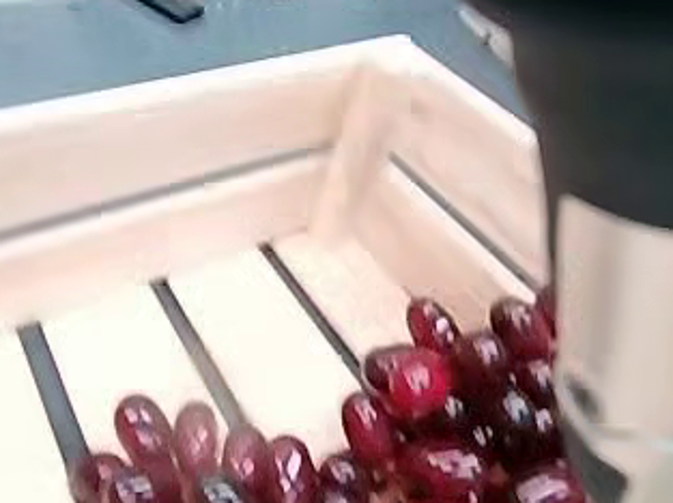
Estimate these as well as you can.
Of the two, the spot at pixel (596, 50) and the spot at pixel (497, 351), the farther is the spot at pixel (497, 351).
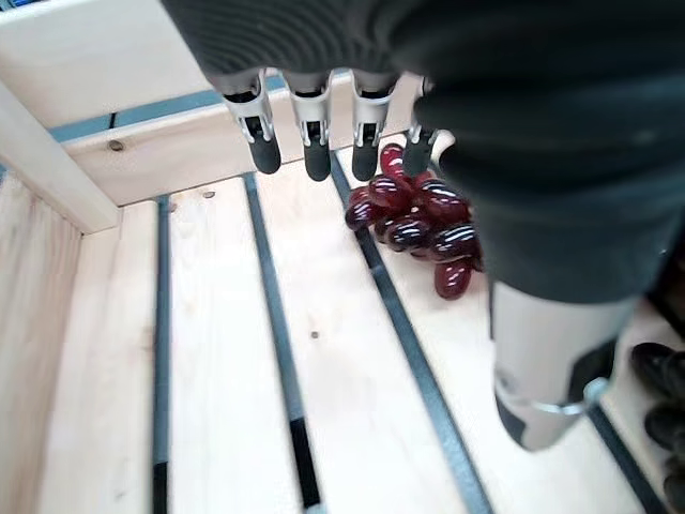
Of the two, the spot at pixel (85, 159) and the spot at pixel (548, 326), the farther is the spot at pixel (85, 159).
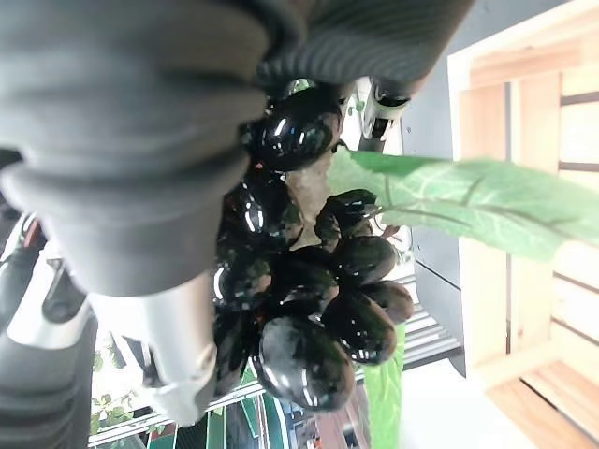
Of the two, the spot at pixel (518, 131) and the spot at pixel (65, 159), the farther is the spot at pixel (518, 131).
